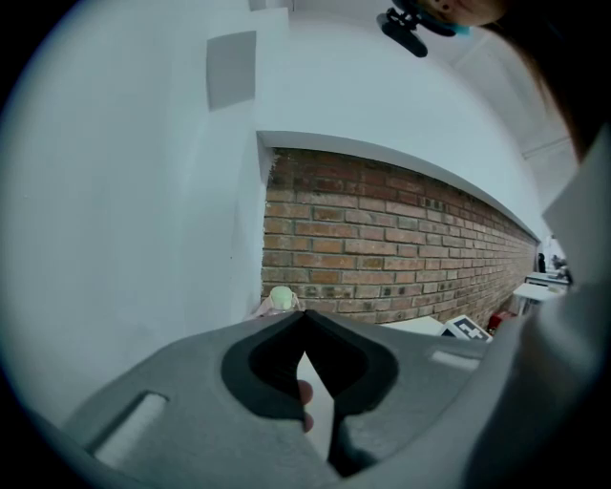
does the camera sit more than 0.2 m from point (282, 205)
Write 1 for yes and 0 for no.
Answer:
1
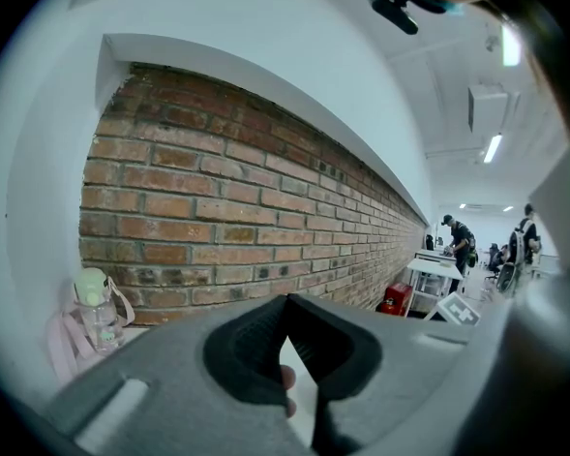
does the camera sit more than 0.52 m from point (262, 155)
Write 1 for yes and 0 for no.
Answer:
0
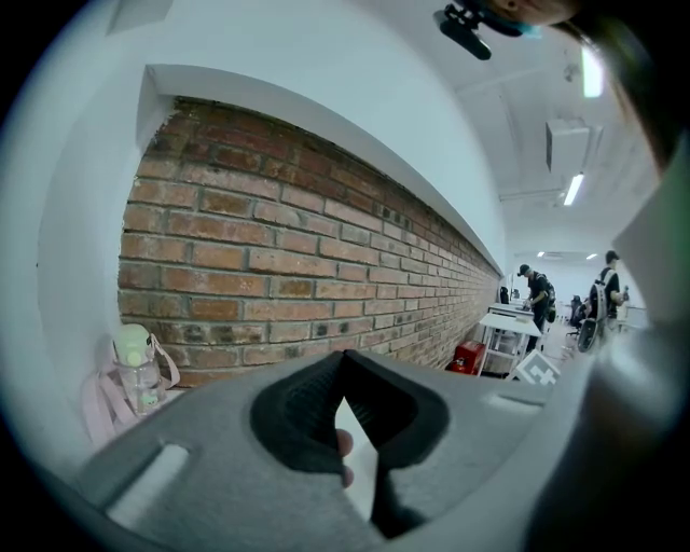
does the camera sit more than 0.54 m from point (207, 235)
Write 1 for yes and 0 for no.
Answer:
0
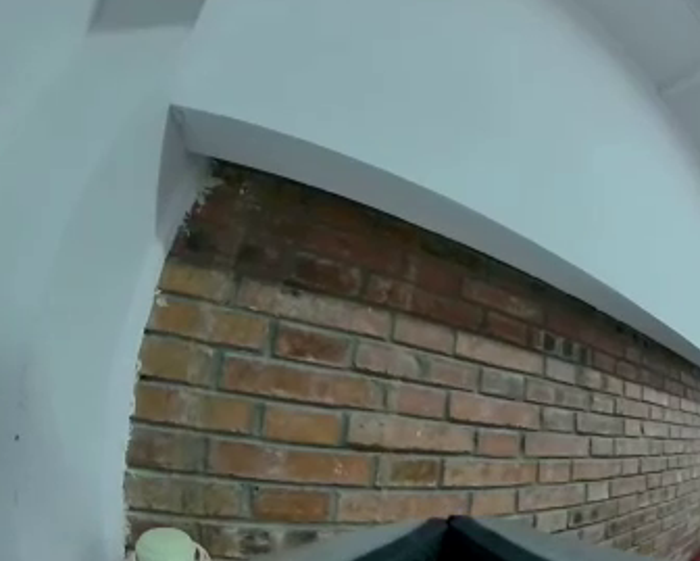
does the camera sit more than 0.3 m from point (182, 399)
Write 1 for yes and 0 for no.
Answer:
1
